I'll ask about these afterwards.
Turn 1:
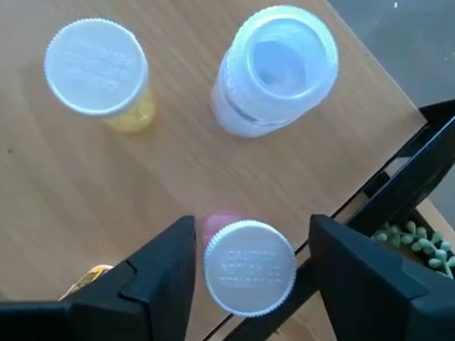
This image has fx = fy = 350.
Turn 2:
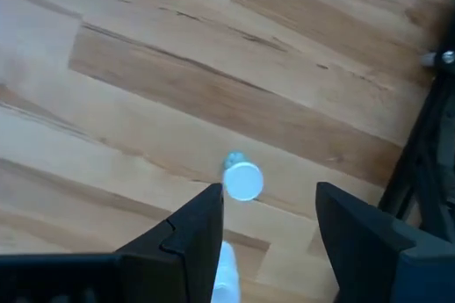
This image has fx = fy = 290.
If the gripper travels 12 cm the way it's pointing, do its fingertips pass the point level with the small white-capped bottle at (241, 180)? Yes.
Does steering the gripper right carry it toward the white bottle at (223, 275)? No.
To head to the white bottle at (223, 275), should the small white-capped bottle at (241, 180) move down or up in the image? down
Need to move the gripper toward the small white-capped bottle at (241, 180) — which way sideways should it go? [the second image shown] left
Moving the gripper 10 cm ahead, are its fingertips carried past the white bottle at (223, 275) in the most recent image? Yes.
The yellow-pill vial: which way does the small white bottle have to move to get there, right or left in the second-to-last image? left
